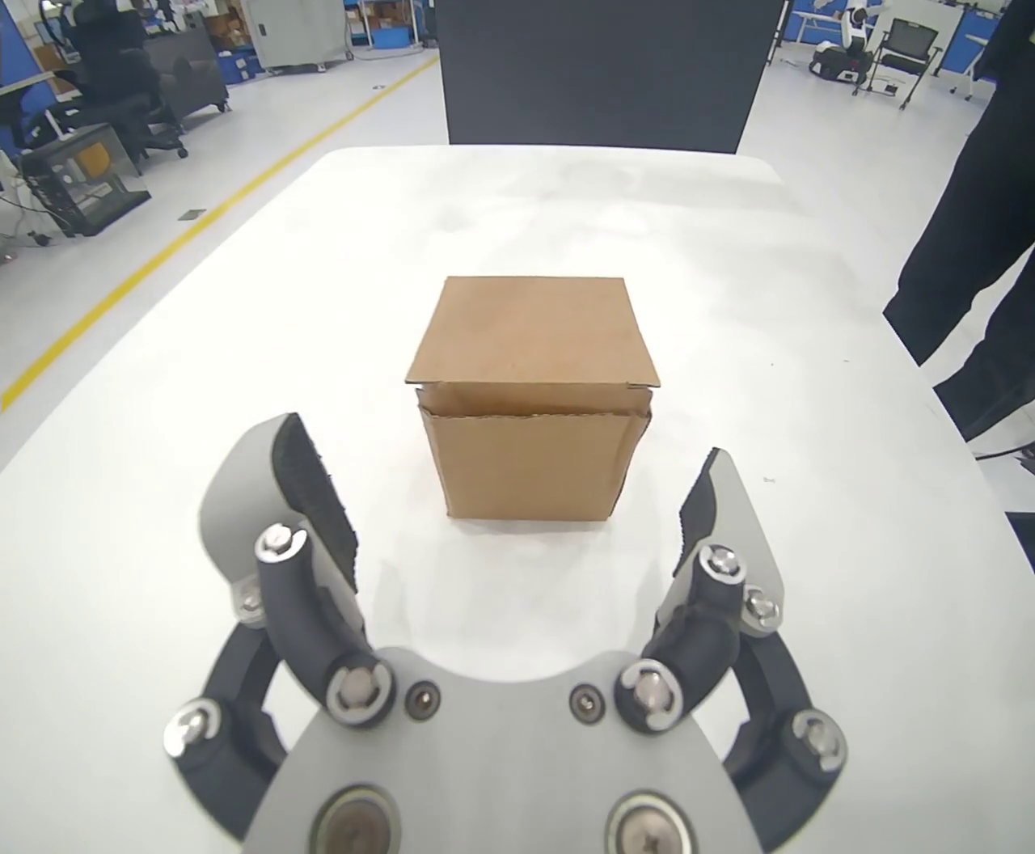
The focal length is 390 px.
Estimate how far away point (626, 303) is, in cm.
15.6
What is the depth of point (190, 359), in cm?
27.5
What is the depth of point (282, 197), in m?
0.438
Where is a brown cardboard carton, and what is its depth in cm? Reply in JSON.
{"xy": [537, 378], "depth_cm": 12.7}
